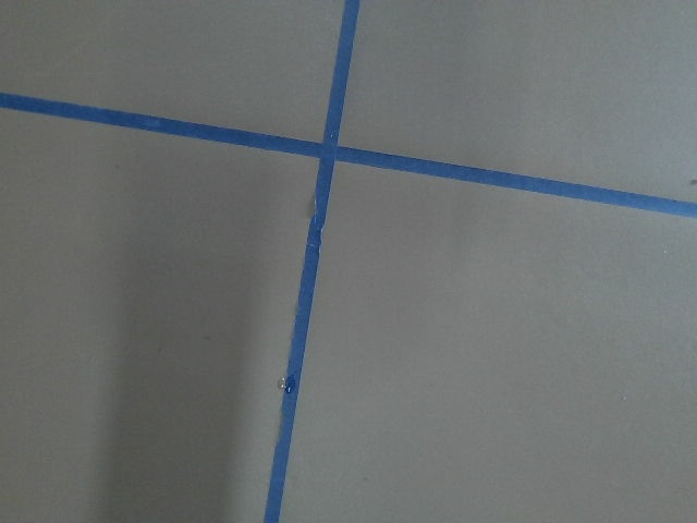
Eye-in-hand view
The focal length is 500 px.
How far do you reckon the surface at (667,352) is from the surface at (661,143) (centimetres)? 15.0
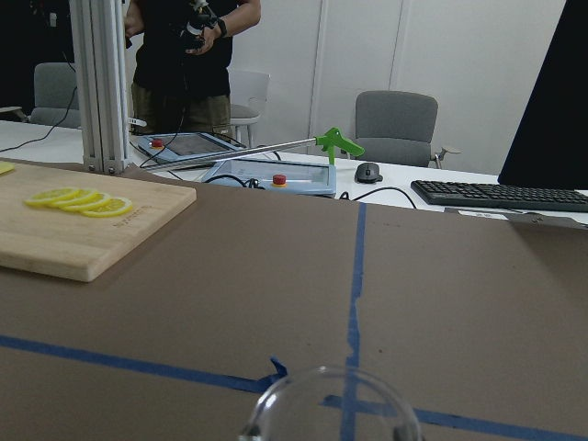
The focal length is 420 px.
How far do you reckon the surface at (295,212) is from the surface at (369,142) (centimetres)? 178.3
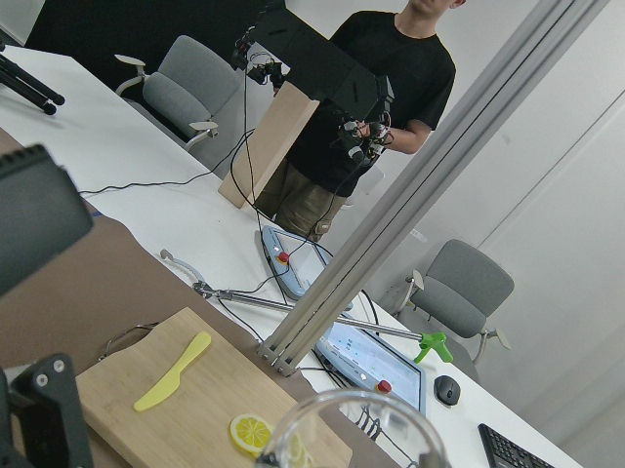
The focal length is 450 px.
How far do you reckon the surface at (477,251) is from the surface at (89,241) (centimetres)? 203.0
